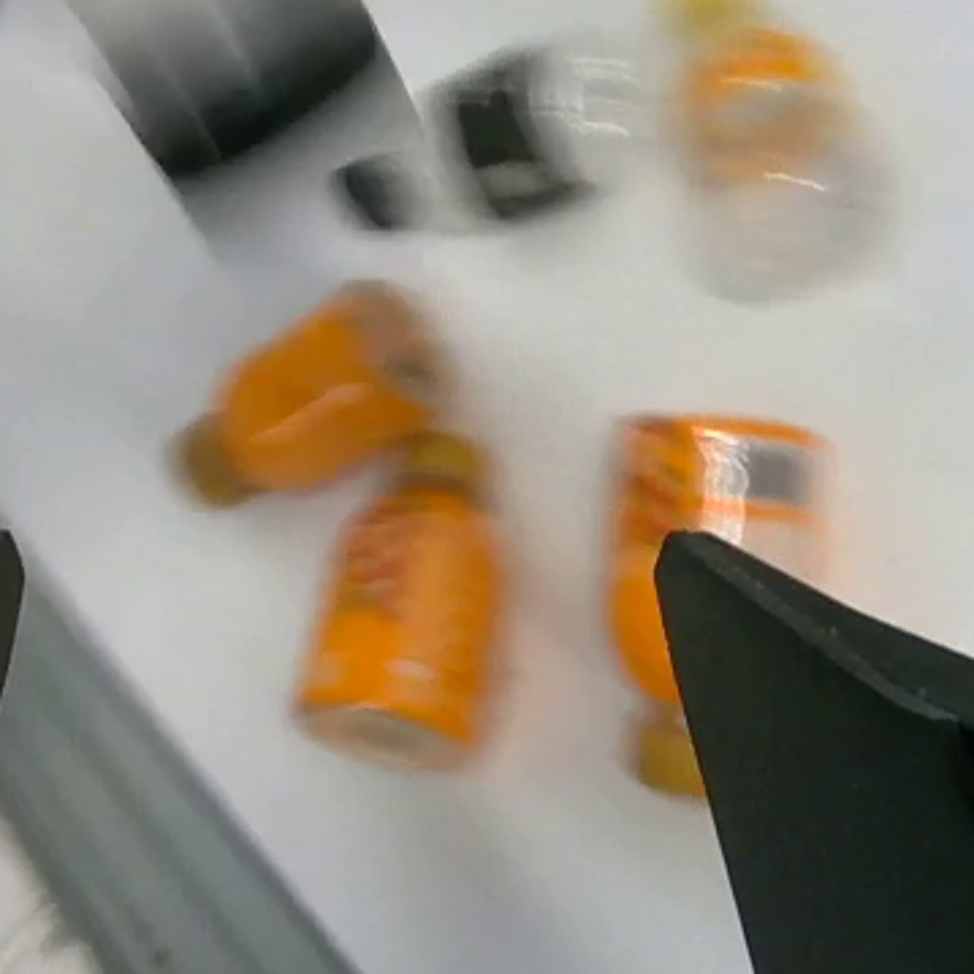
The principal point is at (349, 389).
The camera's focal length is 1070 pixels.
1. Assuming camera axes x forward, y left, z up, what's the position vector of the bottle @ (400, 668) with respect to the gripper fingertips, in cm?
(19.1, -1.8, -6.6)
